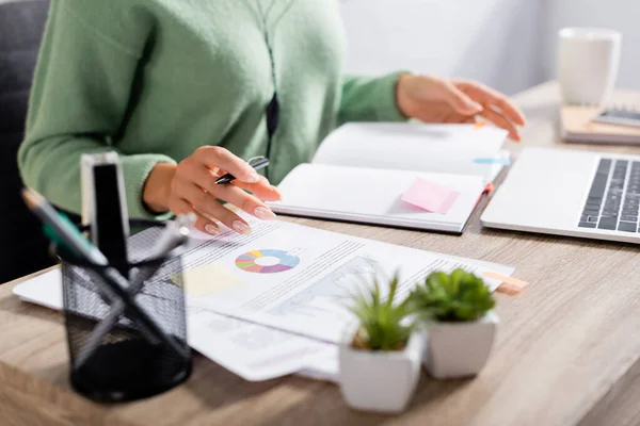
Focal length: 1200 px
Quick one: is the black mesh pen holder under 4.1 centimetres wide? no
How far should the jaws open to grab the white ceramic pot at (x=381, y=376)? 5.4 centimetres
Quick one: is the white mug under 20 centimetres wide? yes
